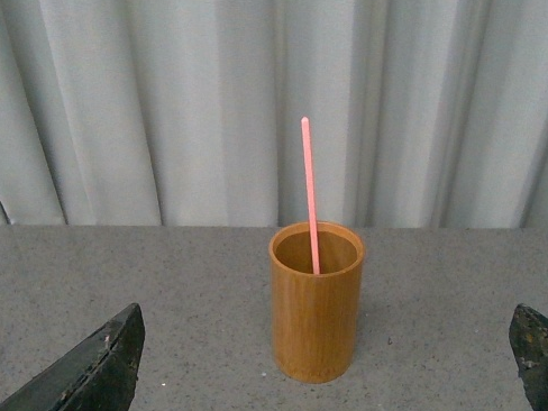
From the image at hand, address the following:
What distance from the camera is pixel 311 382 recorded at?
41.2cm

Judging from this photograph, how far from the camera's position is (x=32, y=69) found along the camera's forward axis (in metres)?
0.573

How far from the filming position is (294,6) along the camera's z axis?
21.27 inches

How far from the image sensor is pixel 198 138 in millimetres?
599

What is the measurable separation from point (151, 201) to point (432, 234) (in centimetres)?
40.7

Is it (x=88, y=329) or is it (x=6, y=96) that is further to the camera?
(x=6, y=96)

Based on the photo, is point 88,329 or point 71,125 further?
point 71,125

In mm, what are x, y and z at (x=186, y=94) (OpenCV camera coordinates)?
(-111, -141, 575)

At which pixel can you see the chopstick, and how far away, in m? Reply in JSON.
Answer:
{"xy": [309, 191], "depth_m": 0.410}

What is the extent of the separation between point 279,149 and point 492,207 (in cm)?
32.2

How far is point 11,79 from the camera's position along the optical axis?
55.9 cm

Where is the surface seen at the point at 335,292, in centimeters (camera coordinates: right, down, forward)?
(4.9, 7.0, 35.9)

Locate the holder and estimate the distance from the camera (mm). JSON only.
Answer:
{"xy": [314, 302], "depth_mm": 361}

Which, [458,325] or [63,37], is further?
[63,37]

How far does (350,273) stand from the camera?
0.358 meters

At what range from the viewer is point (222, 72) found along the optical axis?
1.751 feet

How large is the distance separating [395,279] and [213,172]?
0.277m

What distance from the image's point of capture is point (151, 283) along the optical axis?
1.785 ft

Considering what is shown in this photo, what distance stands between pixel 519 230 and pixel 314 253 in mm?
394
